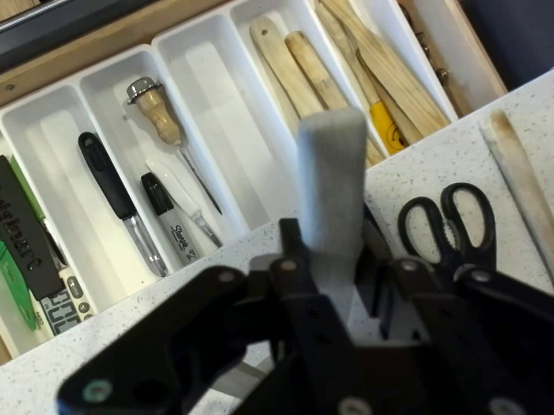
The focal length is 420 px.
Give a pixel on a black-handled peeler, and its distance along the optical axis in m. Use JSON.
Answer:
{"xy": [108, 176], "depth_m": 0.481}

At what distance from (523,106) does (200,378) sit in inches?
16.21

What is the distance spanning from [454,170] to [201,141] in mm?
261

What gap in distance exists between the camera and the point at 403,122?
52.2 centimetres

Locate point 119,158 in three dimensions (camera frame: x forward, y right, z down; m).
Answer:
(0.479, -0.183, -0.057)

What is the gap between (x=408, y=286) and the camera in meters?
0.125

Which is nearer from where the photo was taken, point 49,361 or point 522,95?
point 49,361

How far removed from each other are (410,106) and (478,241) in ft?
0.656

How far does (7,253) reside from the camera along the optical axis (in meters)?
0.457

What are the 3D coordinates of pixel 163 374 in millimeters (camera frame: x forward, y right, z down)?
(87, -24, 35)

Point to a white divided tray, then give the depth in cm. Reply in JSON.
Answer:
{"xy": [226, 109], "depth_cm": 52.3}

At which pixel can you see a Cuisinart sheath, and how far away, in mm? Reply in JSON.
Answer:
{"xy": [11, 225], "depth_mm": 457}

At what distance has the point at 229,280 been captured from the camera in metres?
0.120

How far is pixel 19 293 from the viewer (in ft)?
1.509

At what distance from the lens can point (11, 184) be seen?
1.532 ft

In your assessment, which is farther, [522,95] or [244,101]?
[244,101]

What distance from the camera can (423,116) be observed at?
519mm

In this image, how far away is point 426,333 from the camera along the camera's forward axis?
9.9 centimetres

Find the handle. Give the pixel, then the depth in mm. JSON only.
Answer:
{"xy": [332, 172], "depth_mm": 132}

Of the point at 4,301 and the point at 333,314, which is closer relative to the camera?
the point at 333,314

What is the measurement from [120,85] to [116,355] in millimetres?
476
